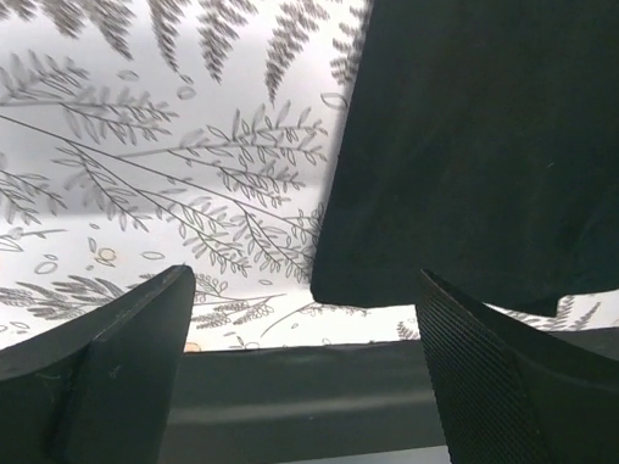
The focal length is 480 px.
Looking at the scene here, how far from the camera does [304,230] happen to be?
0.19 metres

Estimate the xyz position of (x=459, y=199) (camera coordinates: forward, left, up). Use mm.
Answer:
(186, -59, 13)

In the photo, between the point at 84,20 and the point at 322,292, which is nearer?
the point at 84,20

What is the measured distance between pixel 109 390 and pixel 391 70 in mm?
117

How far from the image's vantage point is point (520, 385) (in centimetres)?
7.7

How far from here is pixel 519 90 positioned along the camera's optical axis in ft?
0.52

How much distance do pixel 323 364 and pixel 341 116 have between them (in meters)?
0.14

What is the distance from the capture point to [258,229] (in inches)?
7.18

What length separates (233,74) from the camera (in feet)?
0.46

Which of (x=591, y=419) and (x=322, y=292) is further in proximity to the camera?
(x=322, y=292)

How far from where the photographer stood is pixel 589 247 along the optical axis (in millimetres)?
218

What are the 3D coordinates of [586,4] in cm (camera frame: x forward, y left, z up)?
(14.2, -8.4, 6.9)

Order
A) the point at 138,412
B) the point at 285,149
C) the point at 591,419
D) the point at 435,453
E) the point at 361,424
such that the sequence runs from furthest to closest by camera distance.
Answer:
the point at 435,453
the point at 361,424
the point at 285,149
the point at 138,412
the point at 591,419

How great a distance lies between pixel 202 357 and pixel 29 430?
0.549 ft

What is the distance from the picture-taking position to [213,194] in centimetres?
16.8

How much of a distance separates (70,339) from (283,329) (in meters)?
0.14

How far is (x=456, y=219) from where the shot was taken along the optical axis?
19.3 cm

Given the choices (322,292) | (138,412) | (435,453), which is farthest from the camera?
(435,453)

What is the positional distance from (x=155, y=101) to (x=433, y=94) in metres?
0.09

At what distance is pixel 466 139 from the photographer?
6.63 inches

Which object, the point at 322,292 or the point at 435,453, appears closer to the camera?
the point at 322,292

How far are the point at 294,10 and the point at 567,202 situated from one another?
13.8 cm

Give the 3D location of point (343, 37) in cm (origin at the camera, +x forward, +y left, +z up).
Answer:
(13.9, -1.0, 5.7)
